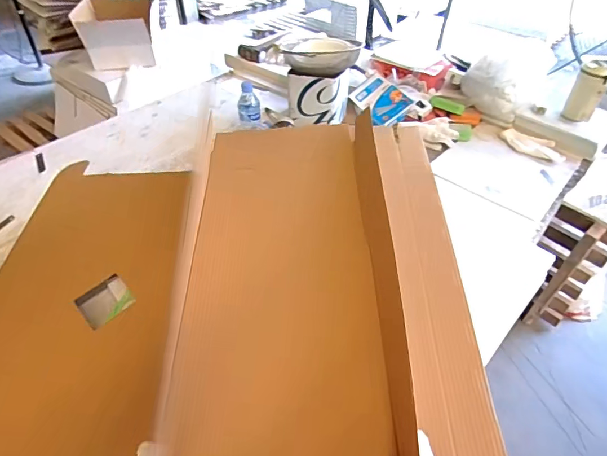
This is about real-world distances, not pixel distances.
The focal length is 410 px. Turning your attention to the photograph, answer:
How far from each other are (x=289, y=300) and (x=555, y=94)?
3.836ft

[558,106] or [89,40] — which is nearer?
[558,106]

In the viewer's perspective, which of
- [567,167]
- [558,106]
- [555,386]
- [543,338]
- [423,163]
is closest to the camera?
[423,163]

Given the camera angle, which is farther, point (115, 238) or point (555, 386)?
point (555, 386)

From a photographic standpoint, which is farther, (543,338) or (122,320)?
(543,338)

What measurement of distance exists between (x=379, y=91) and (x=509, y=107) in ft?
1.298

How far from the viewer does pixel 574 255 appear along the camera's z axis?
144.0 cm

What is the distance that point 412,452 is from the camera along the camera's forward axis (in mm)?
473

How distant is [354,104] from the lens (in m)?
1.323

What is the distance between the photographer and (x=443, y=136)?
123.1 cm

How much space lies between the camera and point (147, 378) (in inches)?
35.77

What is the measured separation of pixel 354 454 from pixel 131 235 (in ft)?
2.295

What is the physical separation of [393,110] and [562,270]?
877 millimetres

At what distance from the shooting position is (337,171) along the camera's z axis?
90.9 centimetres

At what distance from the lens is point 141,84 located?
218.7 cm

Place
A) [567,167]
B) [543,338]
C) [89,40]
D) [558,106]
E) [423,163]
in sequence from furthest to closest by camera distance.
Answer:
[89,40] > [543,338] > [558,106] > [567,167] > [423,163]

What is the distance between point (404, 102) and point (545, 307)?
1.124 m

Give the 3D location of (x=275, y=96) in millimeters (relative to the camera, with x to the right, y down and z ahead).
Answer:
(-96, -459, 1435)

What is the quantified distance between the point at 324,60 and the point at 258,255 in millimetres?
628

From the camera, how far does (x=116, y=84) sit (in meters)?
2.140

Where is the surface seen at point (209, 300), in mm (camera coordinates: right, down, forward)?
(-177, 136, 772)

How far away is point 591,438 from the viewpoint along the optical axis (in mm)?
1472

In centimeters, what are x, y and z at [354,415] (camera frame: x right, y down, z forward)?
(8.1, 29.5, 65.0)
